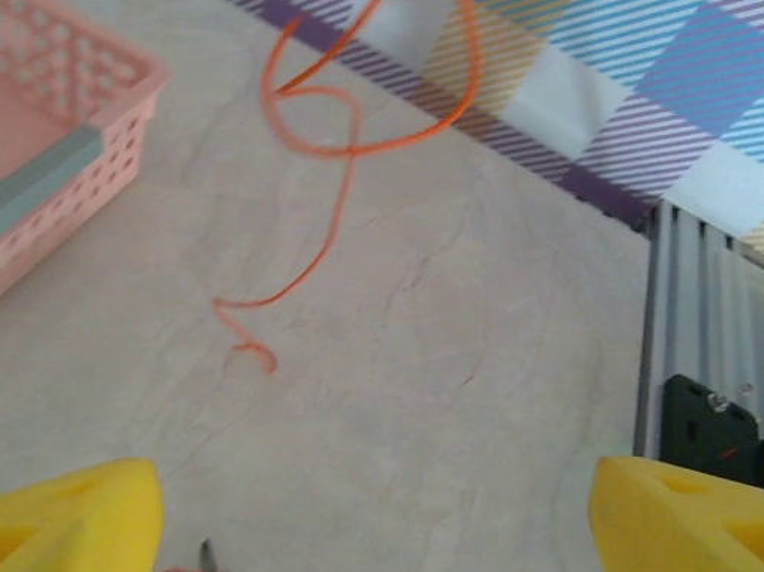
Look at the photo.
Query: how far till the fingertips are even with the pink basket @ (27, 101)
Use cm. Digits only.
Result: 30.7
Query: Operator question: is the pink basket @ (27, 101) to the gripper's left in this view? Yes or no?
Result: Yes.
Query: In the end effector frame, what up/down move lines me up with the pink basket @ (27, 101), in cm? Digits only. Use signs: + is up.
Result: 0.6
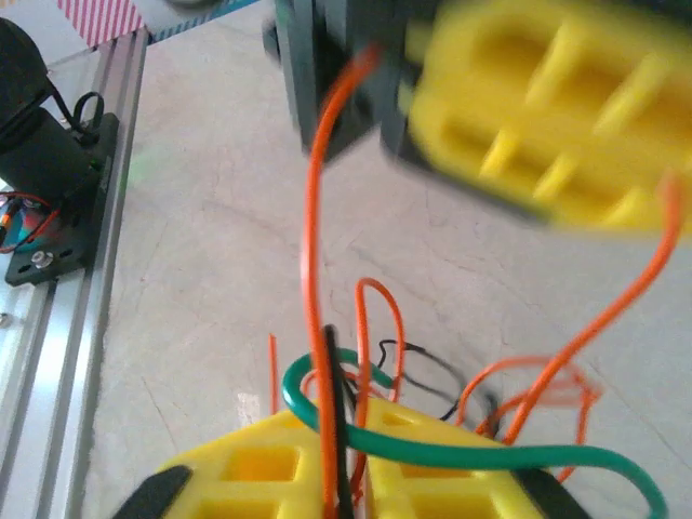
Query: how far till the fingertips are even with the metal rail @ (54, 323)
Use cm. Digits only.
Result: 17.0
Query: Operator question: is the metal rail @ (54, 323) to the gripper's left in this view? Yes or no?
Result: Yes.
